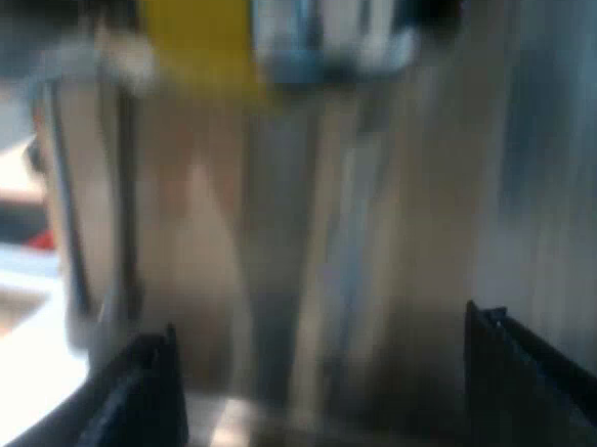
The distance between the lens and pixel (80, 414) is 8.2 centimetres.
The distance between the lens and pixel (292, 92) is 9.8 centimetres.
The distance between the lens and pixel (489, 108) is 15.0 centimetres.
